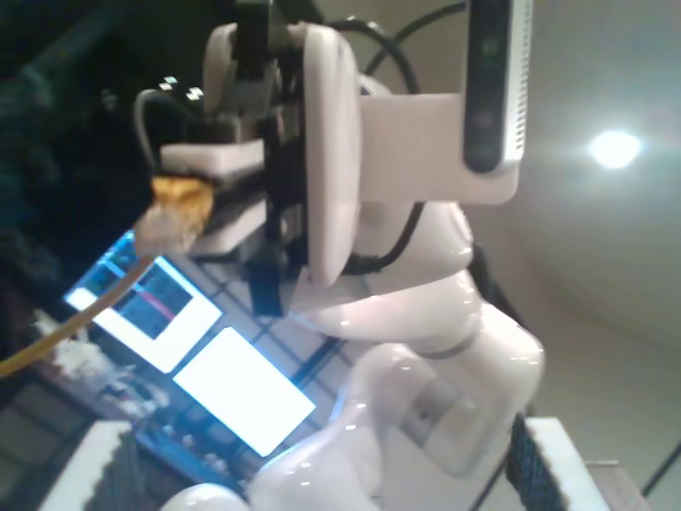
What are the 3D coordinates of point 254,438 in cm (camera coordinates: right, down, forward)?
(-38.1, 77.7, 285.4)

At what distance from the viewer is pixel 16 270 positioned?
2574 millimetres

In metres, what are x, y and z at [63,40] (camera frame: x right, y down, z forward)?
(-1.287, -1.014, 3.027)

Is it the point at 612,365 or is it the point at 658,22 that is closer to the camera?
the point at 658,22

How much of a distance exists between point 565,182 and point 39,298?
242.9 centimetres

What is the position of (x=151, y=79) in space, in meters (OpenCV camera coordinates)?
(-0.948, -0.903, 3.259)

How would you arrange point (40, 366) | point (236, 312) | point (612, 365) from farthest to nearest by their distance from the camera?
point (612, 365)
point (236, 312)
point (40, 366)

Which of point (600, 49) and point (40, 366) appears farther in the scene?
point (600, 49)

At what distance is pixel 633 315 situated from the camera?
11.916 feet

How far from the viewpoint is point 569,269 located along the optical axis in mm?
3798

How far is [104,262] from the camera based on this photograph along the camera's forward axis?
8.519ft

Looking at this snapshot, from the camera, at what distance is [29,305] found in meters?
2.42

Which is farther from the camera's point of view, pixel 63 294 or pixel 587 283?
pixel 587 283

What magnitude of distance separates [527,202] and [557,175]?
41.0 centimetres

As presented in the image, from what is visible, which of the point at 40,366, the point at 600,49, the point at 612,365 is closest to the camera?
the point at 40,366

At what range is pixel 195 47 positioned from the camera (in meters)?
3.34

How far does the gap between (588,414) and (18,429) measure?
109.08 inches

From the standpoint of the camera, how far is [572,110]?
9.192ft

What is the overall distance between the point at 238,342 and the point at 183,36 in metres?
1.60

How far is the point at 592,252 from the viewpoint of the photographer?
349.2 cm

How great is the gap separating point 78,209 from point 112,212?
156 mm

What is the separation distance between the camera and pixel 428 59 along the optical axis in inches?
120.99

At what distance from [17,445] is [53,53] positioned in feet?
5.76
